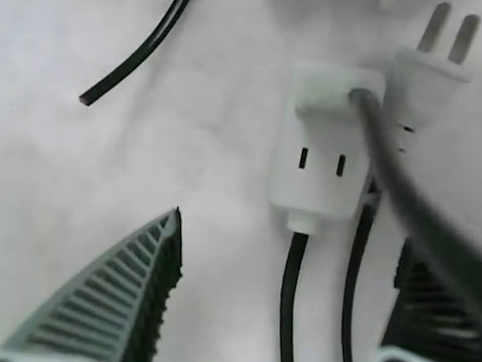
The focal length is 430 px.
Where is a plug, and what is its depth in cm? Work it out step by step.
Location: (319, 163)
Endpoints: (308, 233), (339, 66)
Span in the image = sqrt((339 - 308)**2 + (233 - 66)**2) = 170 px
True span ~ 6.0 cm
Distance = focal length * true span / span in the image = 430 * 6.0 / 170 = 15.2 cm
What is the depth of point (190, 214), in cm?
16.9
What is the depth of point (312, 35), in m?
0.154
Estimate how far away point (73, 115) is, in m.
0.179
